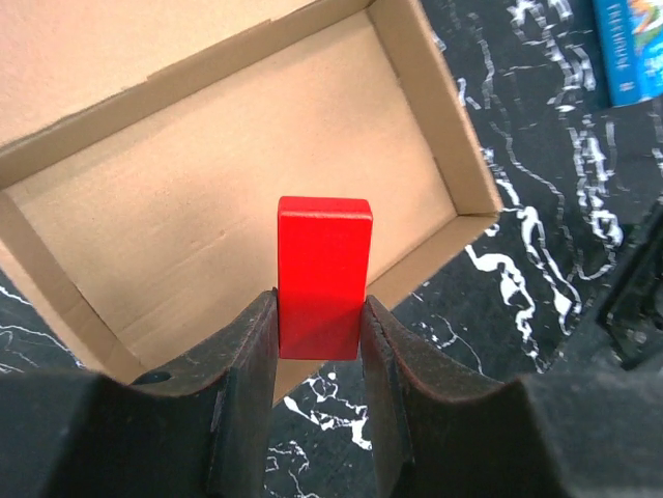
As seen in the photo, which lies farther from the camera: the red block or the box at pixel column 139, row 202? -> the box
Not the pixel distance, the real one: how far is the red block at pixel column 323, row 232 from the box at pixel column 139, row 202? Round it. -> 10 cm
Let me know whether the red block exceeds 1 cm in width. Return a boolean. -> true
